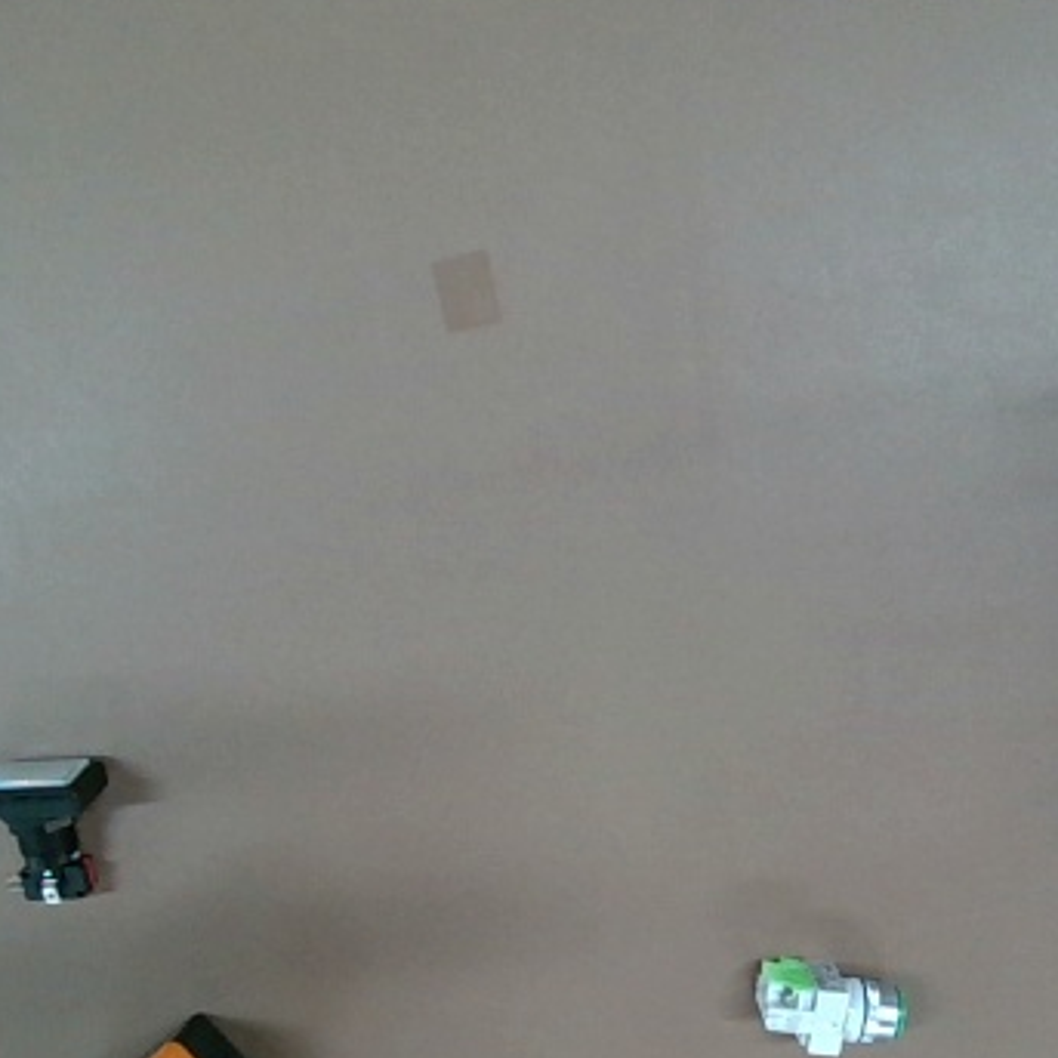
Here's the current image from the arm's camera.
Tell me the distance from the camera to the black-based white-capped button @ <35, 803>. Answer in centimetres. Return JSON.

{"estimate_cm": 49.2}

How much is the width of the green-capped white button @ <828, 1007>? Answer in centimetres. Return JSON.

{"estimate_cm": 3.9}

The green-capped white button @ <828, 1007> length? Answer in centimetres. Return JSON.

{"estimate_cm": 6.7}

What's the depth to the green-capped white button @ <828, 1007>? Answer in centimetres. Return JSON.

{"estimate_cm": 51.6}

